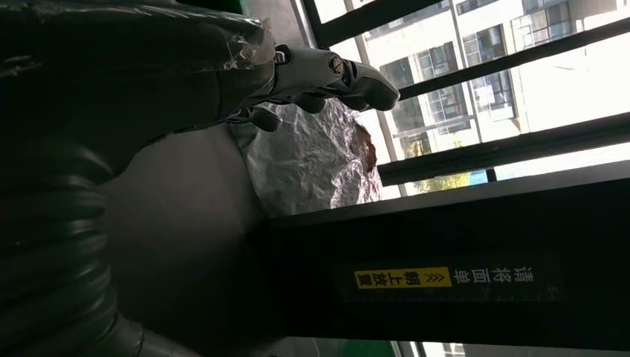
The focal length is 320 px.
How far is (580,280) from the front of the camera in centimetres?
26.2

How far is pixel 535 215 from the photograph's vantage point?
0.259m

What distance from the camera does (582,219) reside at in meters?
0.247

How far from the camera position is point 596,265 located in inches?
10.01

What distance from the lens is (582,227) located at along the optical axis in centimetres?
24.9

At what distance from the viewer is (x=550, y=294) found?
0.904 feet

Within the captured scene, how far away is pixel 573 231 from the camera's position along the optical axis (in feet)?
0.829

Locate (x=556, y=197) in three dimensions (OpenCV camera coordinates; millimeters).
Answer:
(188, 13, 249)

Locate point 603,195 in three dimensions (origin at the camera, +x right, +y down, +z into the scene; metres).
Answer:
(0.215, 0.012, 0.237)

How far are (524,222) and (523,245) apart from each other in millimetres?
22

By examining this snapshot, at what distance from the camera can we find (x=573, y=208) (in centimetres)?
24.7

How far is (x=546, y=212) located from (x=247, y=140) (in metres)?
0.335

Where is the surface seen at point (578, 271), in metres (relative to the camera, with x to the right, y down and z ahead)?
(0.215, 0.075, 0.261)

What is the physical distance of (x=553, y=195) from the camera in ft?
0.818
